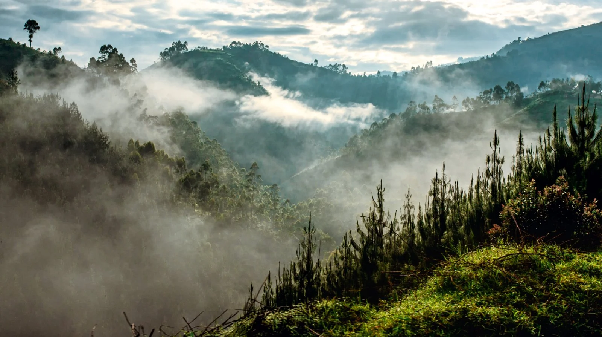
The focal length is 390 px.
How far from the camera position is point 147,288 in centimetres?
7375

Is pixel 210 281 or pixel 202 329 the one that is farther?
pixel 210 281

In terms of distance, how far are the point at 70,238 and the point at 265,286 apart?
80932 millimetres

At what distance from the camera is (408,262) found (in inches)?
271

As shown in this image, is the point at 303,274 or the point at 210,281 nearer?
the point at 303,274

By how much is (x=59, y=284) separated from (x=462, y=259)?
77732 mm

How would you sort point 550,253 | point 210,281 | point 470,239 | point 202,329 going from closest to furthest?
point 202,329 < point 550,253 < point 470,239 < point 210,281

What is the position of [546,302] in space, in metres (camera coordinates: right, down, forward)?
(2.01, 1.09, 3.16)

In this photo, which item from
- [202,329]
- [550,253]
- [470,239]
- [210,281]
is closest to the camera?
[202,329]

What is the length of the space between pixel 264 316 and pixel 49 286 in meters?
77.6

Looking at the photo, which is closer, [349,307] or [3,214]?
[349,307]

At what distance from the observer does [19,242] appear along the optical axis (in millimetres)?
68312

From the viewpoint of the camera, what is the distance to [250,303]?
386cm

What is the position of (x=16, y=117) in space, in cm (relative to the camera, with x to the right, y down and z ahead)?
(-5550, -988, 7544)

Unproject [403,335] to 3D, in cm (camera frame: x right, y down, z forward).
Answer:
(79, 128, 296)

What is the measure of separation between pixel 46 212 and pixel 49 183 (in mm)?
6538

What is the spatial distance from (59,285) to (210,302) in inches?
1019

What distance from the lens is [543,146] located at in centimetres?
1230

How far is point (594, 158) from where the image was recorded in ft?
28.5

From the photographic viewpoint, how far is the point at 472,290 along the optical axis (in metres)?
3.52

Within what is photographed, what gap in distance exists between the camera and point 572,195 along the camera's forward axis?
7.32 metres

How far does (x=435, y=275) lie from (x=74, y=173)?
292 feet

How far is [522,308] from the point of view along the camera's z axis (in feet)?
10.3
